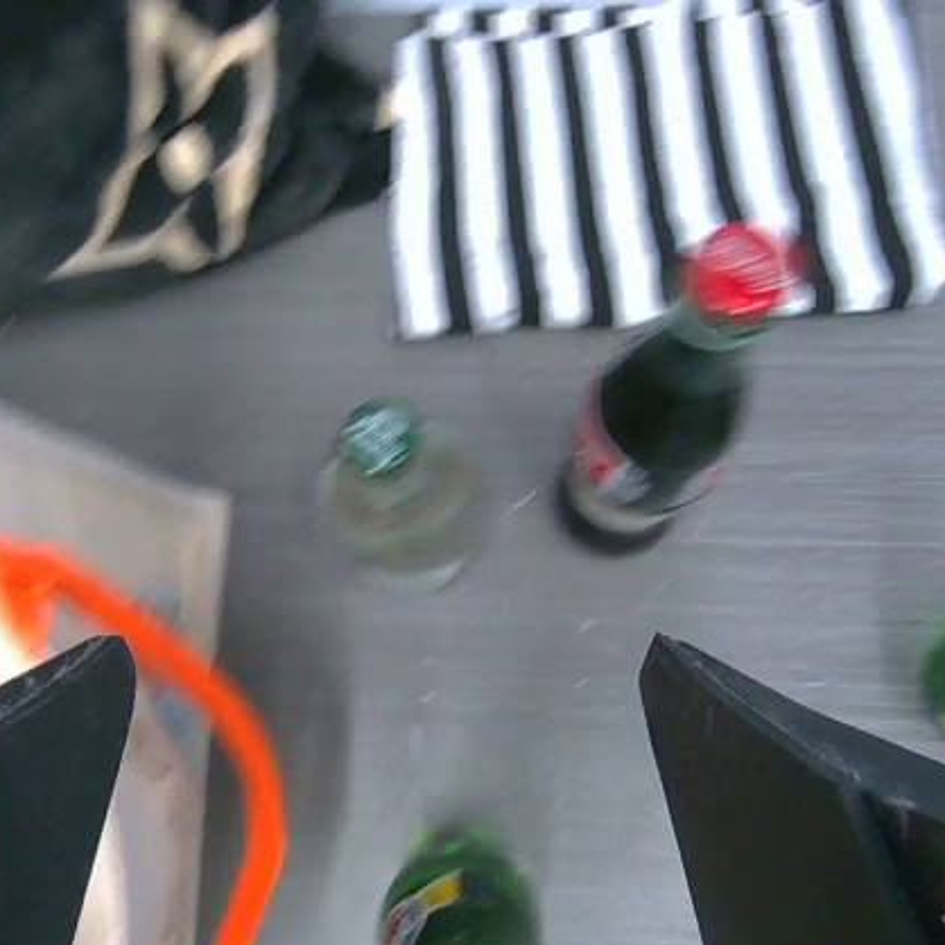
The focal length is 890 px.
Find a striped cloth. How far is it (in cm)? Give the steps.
Location: (577, 141)
Opposite edges: (397, 176), (927, 145)
Apparent size = sqrt((927 - 397)^2 + (176 - 145)^2) = 531 px
True size ≈ 28.2 cm
Depth = focal length * true size / apparent size = 890 * 28.2 / 531 = 47.3 cm
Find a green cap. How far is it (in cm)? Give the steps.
Location: (380, 435)
Opposite edges: (358, 467), (408, 402)
Apparent size = sqrt((408 - 358)^2 + (467 - 402)^2) = 82 px
True size ≈ 2.8 cm
Depth = focal length * true size / apparent size = 890 * 2.8 / 82 = 30.4 cm
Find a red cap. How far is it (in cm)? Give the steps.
Location: (738, 276)
Opposite edges: (703, 311), (776, 238)
Apparent size = sqrt((776 - 703)^2 + (311 - 238)^2) = 103 px
True size ≈ 2.6 cm
Depth = focal length * true size / apparent size = 890 * 2.6 / 103 = 22.5 cm
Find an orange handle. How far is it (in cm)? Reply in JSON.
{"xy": [19, 577], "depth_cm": 23.0}
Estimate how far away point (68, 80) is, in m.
0.35
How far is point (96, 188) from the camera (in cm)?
39.3
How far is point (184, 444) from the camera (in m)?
0.49
